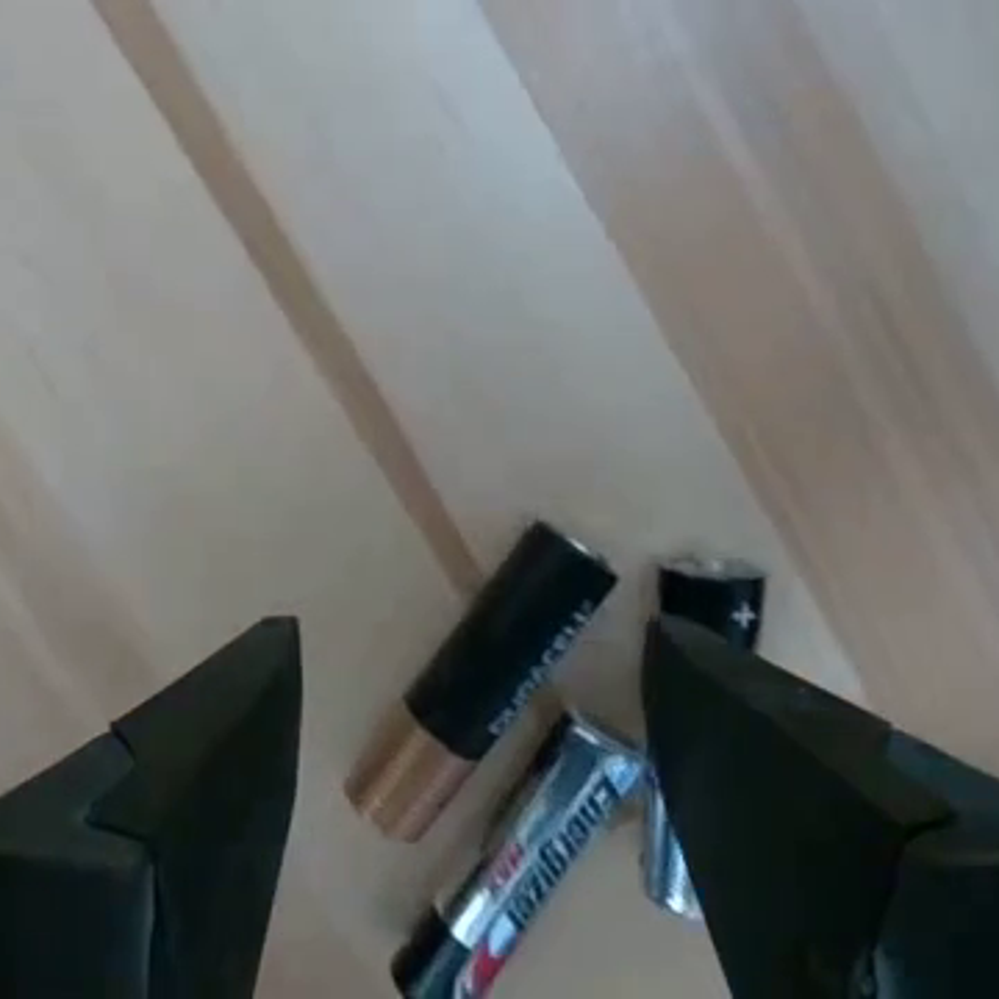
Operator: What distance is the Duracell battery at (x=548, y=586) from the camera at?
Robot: About 12.2 centimetres
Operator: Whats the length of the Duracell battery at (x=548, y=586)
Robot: About 5.1 centimetres
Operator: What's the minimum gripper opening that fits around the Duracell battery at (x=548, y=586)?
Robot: About 1.4 centimetres
